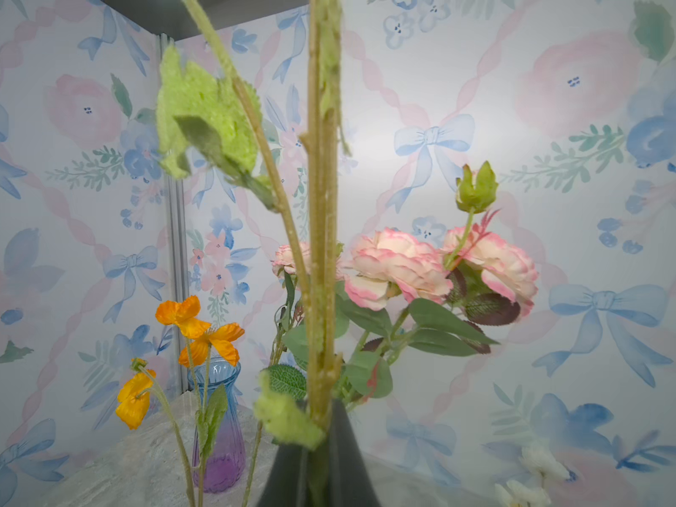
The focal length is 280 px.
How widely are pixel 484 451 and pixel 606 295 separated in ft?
1.147

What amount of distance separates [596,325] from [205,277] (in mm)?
870

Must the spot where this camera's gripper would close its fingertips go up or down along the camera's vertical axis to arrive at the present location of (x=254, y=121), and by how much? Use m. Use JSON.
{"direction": "up", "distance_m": 0.085}

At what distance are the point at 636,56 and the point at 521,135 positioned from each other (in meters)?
0.157

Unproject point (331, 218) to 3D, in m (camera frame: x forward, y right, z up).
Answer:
(0.070, -0.002, 0.008)

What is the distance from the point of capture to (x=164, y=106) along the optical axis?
0.077 m

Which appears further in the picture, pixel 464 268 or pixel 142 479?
pixel 142 479

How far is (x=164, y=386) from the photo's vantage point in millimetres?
814

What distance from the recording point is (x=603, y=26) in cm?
45.9

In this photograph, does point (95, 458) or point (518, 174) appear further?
point (95, 458)

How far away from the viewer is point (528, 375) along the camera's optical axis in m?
0.549

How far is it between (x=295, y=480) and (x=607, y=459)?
71.1cm

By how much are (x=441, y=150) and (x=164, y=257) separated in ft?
2.503

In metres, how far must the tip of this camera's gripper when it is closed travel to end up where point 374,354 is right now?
0.116

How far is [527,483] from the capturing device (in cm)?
56.6

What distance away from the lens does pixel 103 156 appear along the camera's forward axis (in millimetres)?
614

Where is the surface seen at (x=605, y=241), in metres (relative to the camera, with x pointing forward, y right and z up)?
(0.488, 0.424, 0.019)

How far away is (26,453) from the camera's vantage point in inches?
20.63

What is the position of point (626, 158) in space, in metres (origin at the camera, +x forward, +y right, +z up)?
(0.468, 0.436, 0.135)

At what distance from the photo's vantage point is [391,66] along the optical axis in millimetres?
575

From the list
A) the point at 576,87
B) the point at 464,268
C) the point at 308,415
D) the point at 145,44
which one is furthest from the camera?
the point at 145,44

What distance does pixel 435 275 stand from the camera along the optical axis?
184 mm

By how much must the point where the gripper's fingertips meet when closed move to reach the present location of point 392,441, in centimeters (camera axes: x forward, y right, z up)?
(56.2, 12.8, -35.0)

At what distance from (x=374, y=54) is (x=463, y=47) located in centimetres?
16.6

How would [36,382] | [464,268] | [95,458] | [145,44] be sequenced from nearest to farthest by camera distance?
[464,268]
[36,382]
[95,458]
[145,44]

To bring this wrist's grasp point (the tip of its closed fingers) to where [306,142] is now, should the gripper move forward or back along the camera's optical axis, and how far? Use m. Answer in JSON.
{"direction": "back", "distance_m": 0.024}

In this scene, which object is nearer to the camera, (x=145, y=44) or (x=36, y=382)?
(x=36, y=382)
